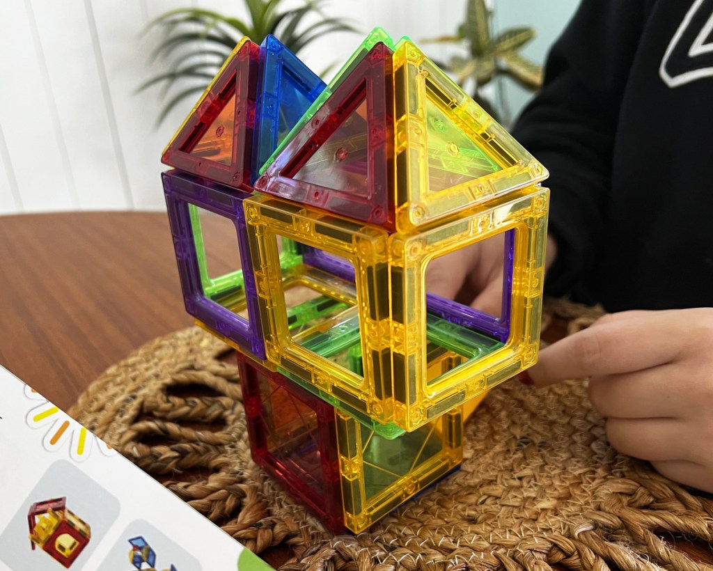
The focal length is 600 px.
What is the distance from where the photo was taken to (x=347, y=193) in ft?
0.89

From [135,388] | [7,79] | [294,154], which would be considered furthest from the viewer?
[7,79]

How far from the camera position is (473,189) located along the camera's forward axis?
0.28 meters

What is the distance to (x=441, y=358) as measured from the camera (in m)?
0.36

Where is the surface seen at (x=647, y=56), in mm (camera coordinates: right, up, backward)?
(297, 234, -611)

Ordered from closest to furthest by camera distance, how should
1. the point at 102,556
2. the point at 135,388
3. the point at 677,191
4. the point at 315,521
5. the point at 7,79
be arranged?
1. the point at 102,556
2. the point at 315,521
3. the point at 135,388
4. the point at 677,191
5. the point at 7,79

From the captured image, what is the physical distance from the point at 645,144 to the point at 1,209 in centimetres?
134

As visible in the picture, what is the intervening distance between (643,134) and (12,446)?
61 cm

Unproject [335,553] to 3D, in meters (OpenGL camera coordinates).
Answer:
(-0.01, -0.14, -0.31)

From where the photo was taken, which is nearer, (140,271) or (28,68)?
(140,271)

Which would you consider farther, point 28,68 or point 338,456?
point 28,68

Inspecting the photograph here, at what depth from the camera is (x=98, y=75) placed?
56.5 inches

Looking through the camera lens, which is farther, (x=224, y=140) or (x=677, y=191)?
(x=677, y=191)

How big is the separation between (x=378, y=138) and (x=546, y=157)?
0.48 meters

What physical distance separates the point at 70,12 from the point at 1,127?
0.31 metres

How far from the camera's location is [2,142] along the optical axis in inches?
52.2

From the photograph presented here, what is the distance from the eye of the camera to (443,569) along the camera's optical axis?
299 millimetres

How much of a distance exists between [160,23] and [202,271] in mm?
1315

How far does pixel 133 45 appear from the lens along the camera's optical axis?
1.48 meters

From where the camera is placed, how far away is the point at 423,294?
272mm

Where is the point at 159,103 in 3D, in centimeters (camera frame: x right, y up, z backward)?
(-51, 47, -155)

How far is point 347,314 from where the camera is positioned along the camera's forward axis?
38cm

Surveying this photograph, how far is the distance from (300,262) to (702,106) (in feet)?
1.37
